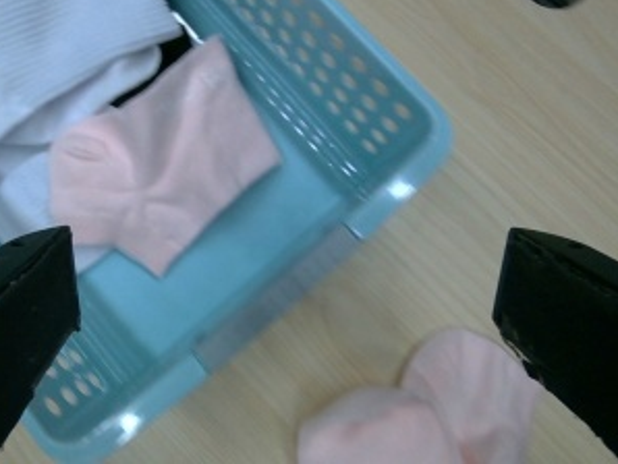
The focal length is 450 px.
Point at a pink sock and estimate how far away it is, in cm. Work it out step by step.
Position in the image: (162, 170)
Opposite edges: (120, 106), (204, 229)
Size in pixels = sqrt((204 - 120)^2 + (229 - 106)^2) = 149 px
Physical size ≈ 7.8 cm
Distance = focal length * physical size / size in pixels = 450 * 7.8 / 149 = 23.6 cm
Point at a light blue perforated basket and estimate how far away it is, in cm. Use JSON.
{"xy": [384, 123], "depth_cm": 22.3}
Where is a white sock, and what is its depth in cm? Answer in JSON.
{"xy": [38, 46], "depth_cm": 23.9}
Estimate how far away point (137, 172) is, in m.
0.241
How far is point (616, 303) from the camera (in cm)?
6.4
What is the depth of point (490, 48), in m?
0.288
